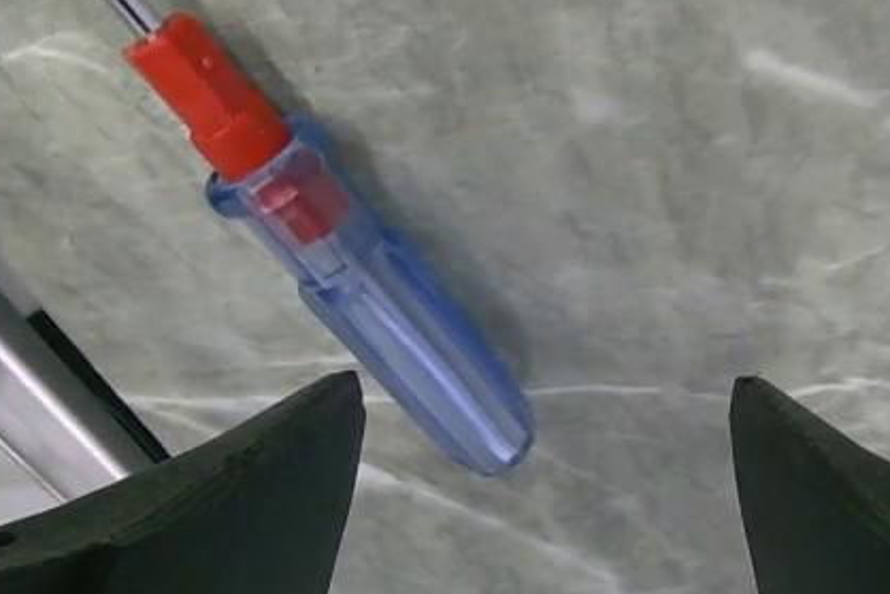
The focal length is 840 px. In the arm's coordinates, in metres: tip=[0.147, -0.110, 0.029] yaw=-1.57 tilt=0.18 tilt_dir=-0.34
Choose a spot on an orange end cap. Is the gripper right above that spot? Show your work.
Orange end cap: pixel (239, 133)
Going straight down, the gripper lands at: (536, 306)
Error right in the picture ≈ -0.043 m
Error up in the picture ≈ 0.049 m
Picture right, in the arm's axes = (cos(yaw), sin(yaw)) = (cos(-1.57), sin(-1.57)) = (0.001, -1.000)
Picture up, in the arm's axes = (-sin(yaw), cos(yaw)) = (1.000, 0.001)
Move = error right × picture right + error up × picture up = -0.043 × (0.001, -1.000) + 0.049 × (1.000, 0.001) = (0.049, 0.043) m
New position = tip + move = (0.147, -0.110) + (0.049, 0.043) = (0.196, -0.067) m
Length of the move = √(0.049² + 0.043²) = 0.065 m
Lined up (within 0.02 m)? 0.065 ≥ 0.02, so no
